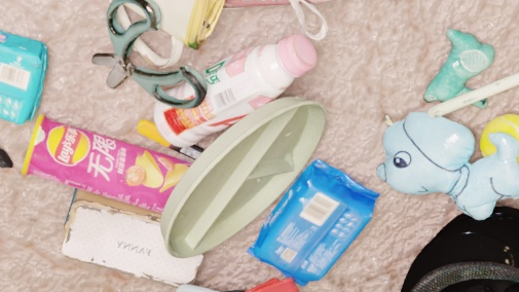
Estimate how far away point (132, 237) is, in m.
1.09
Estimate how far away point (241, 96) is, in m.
0.96
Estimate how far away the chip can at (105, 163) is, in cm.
108.1
